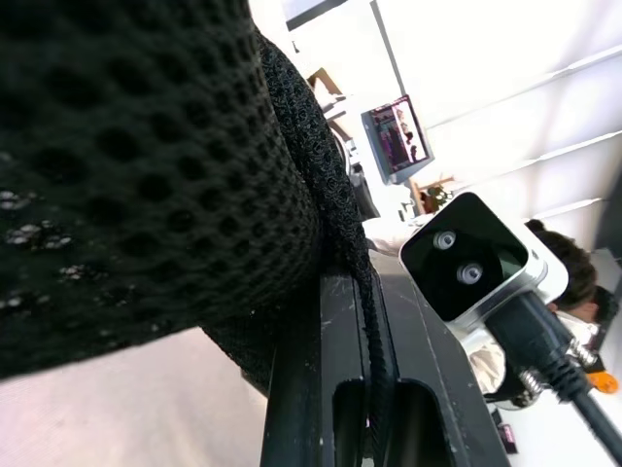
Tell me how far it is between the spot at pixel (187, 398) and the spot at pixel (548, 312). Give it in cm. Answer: The distance is about 16.7 centimeters.
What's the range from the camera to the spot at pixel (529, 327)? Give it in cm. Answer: 12.9 centimeters or so.
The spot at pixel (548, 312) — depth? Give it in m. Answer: Around 0.129 meters.
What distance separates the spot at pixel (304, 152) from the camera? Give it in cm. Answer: 7.2 centimeters or so.
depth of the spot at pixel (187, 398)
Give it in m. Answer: Its depth is about 0.193 meters.
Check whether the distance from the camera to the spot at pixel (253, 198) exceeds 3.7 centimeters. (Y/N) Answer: Y
